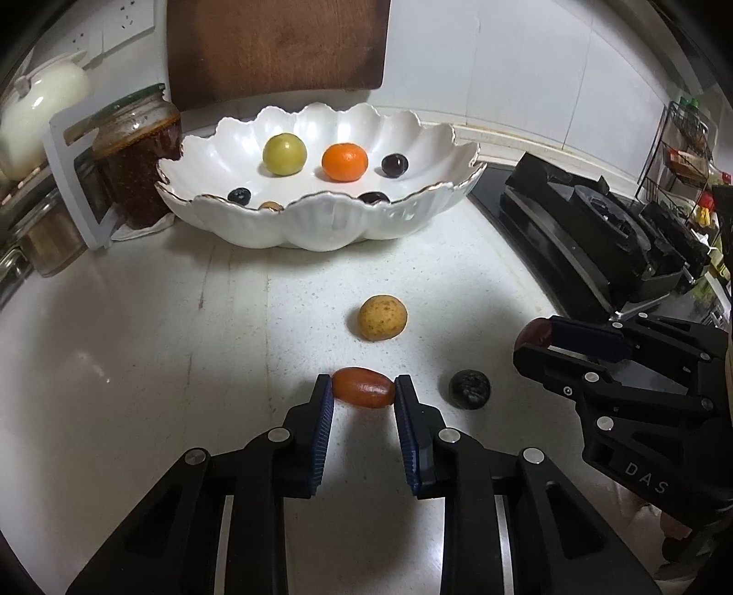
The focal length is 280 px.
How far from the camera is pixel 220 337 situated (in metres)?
0.155

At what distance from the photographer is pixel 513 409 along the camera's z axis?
0.439 ft

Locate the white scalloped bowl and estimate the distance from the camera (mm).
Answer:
(320, 224), 139 mm

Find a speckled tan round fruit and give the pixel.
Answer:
(382,317)

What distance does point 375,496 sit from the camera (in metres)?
0.107

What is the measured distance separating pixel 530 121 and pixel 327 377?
0.539m

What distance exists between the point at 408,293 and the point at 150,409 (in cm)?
17.8

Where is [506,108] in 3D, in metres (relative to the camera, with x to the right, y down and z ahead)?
(0.239, -0.338, 0.333)

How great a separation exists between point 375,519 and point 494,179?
1.257ft

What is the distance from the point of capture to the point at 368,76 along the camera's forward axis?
255mm

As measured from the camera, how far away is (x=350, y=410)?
133 millimetres

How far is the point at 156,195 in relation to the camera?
205mm

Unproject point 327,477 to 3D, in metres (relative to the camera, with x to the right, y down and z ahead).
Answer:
(-0.016, 0.076, 0.111)

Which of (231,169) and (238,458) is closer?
(238,458)

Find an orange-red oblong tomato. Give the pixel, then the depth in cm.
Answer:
(362, 387), 11.7 cm

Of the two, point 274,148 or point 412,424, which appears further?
point 274,148

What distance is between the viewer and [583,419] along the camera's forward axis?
78 millimetres

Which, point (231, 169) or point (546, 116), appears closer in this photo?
point (231, 169)

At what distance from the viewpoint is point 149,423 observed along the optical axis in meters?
0.115

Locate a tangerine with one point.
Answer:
[344, 161]

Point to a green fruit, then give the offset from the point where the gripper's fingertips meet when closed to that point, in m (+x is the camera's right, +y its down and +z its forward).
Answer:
[284,154], offset (-0.079, -0.193, 0.114)

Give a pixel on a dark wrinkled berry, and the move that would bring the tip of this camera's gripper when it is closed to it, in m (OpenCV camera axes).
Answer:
[469, 389], offset (0.053, 0.004, -0.002)

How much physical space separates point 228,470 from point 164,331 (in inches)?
5.28
